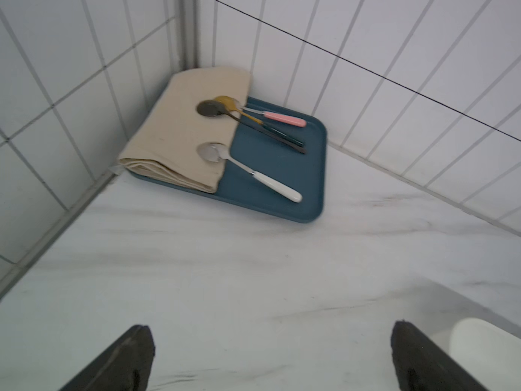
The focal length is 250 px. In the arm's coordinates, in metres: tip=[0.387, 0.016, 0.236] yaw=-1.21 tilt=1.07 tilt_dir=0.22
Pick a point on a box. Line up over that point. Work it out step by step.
Box: pixel (477, 347)
Where the gripper would land: (210, 355)
Error right in the picture ≈ 0.345 m
Error up in the picture ≈ 0.009 m
Picture right, in the arm's axes = (cos(yaw), sin(yaw)) = (cos(-1.21), sin(-1.21)) = (0.353, -0.936)
Picture up, in the arm's axes = (-sin(yaw), cos(yaw)) = (0.936, 0.353)
Move = error right * picture right + error up * picture up = 0.345 * (0.353, -0.936) + 0.009 * (0.936, 0.353) = (0.130, -0.320) m
New position = tip + move = (0.387, 0.016) + (0.130, -0.320) = (0.517, -0.304) m
Distance to move = sqrt(0.130^2 + (-0.320)^2) = 0.345 m
Lined up to begin with (within 0.02 m)? 0.345 >= 0.02, so no
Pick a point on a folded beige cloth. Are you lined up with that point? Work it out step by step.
Folded beige cloth: pixel (180, 128)
Where the gripper would land: (210, 355)
Error right in the picture ≈ -0.078 m
Error up in the picture ≈ 0.291 m
Picture right, in the arm's axes = (cos(yaw), sin(yaw)) = (cos(-1.21), sin(-1.21)) = (0.353, -0.936)
Picture up, in the arm's axes = (-sin(yaw), cos(yaw)) = (0.936, 0.353)
Move = error right * picture right + error up * picture up = -0.078 * (0.353, -0.936) + 0.291 * (0.936, 0.353) = (0.245, 0.176) m
New position = tip + move = (0.387, 0.016) + (0.245, 0.176) = (0.632, 0.192) m
Distance to move = sqrt(0.245^2 + 0.176^2) = 0.302 m
Lined up (within 0.02 m)? 0.302 >= 0.02, so no
